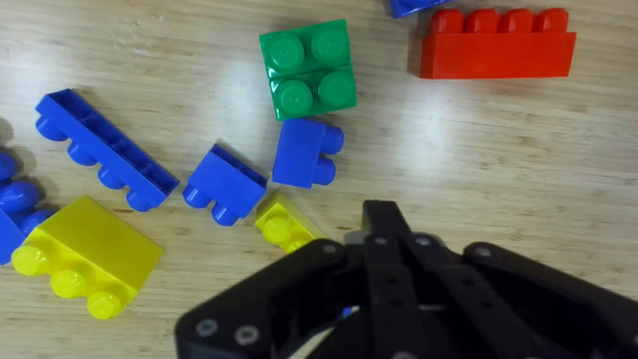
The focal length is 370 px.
> gripper aperture needed for the three-stud yellow brick seen at column 98, row 257 (centimeters)? Round it.
About 9 cm
> how wide the small blue brick seen at column 70, row 120 is (centimeters)? Round it.
About 4 cm
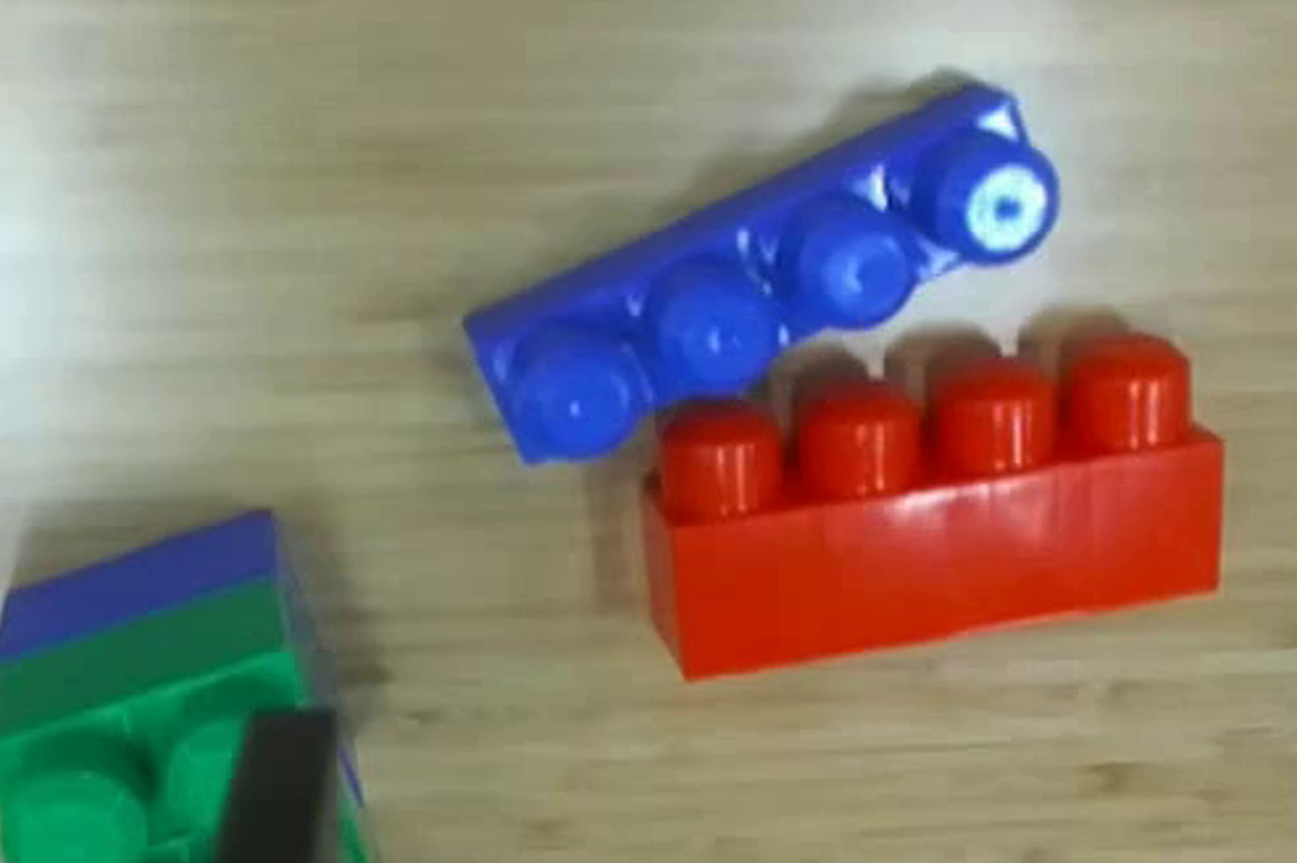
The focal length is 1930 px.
> gripper aperture needed for the similar blue brick seen at column 661, row 327 (centimeters)? Round it.
About 3 cm
